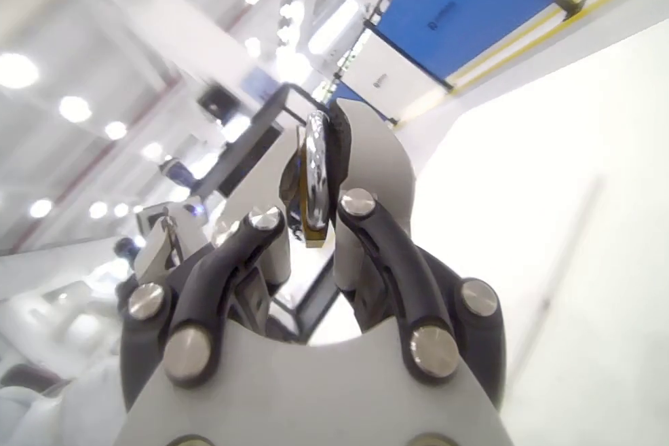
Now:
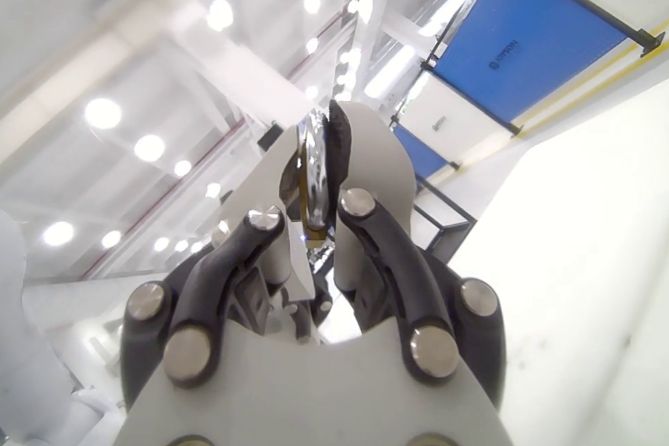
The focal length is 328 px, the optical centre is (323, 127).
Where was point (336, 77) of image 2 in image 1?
[278, 31]
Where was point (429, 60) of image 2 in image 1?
[372, 16]
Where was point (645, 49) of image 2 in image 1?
[567, 14]
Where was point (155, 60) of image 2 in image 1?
[73, 9]
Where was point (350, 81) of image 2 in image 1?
[294, 36]
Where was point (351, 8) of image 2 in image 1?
out of view
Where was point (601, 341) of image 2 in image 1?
[523, 302]
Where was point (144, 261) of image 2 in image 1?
[81, 228]
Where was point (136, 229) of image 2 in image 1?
[68, 196]
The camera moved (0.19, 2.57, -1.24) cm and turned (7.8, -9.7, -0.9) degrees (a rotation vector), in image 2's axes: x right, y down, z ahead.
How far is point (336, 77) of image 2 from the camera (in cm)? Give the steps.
In image 1: (278, 31)
Lens distortion: small
With the camera's turn undone = (278, 31) rotated by (-7.8, 9.7, 0.9) degrees = (336, 78)
Parallax in y = 78 − 77 = 1 px, too small to triangulate
Estimated depth ≈ 695.5 cm
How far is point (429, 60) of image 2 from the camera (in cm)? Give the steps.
In image 1: (372, 16)
Lens distortion: small
With the camera's turn undone = (372, 16) rotated by (-7.8, 9.7, 0.9) degrees = (429, 62)
Parallax in y = 62 − 60 = 2 px, too small to triangulate
Estimated depth ≈ 304.0 cm
